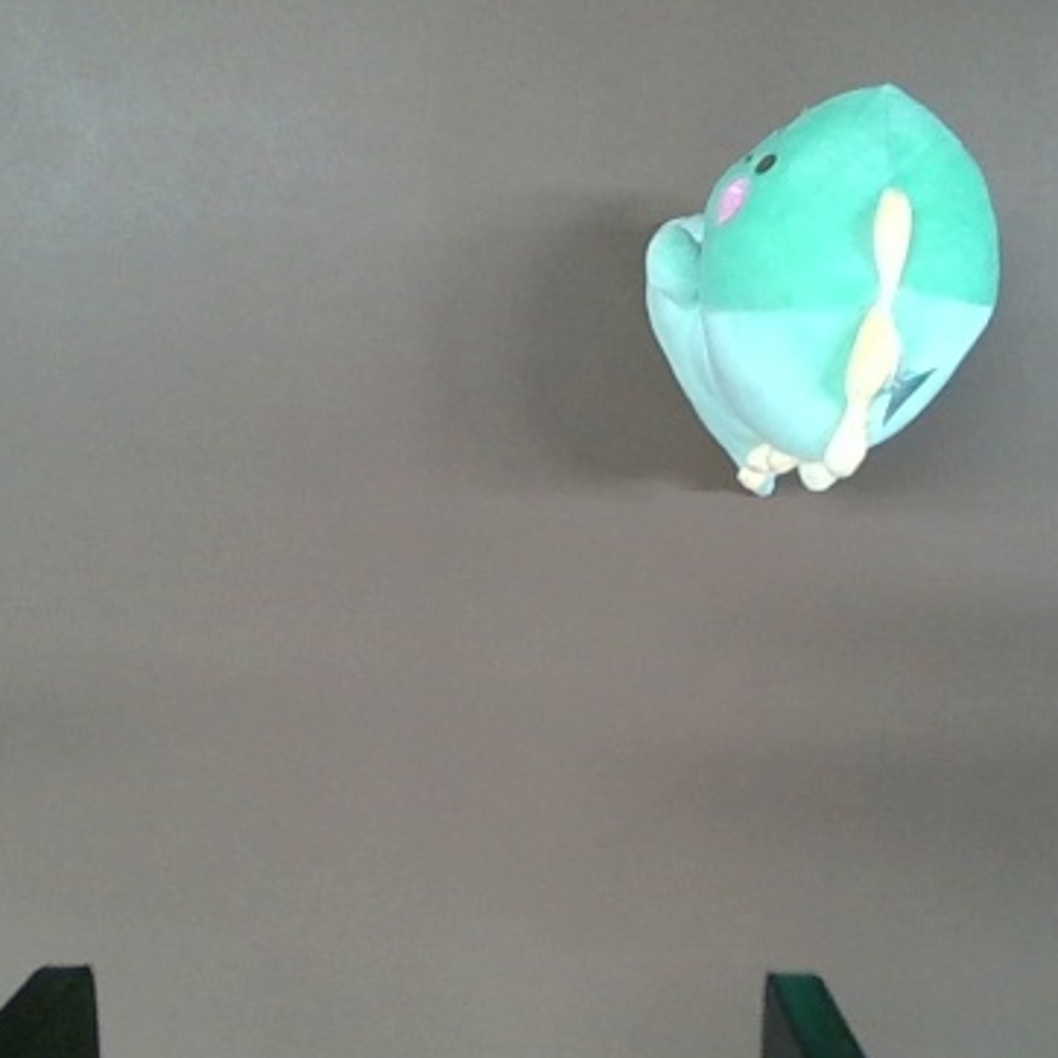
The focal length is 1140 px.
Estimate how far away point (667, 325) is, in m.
0.497
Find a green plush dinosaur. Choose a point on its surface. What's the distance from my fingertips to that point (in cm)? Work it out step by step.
Where the fingertips would meet: at (441, 1000), depth ≈ 16.4 cm
Green plush dinosaur: at (816, 305), depth ≈ 37.4 cm
Ahead = object depth − fingertip depth = 37.4 − 16.4 = 21.0 cm
Right of the fingertips ≈ 11.1 cm
Down from the fingertips ≈ -15.4 cm
Total distance = √(ahead² + right² + down²) = √(21.0² + 11.1² + (-15.4)²) = 28.3 cm
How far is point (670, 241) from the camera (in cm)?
47.2
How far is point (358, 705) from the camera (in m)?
0.596
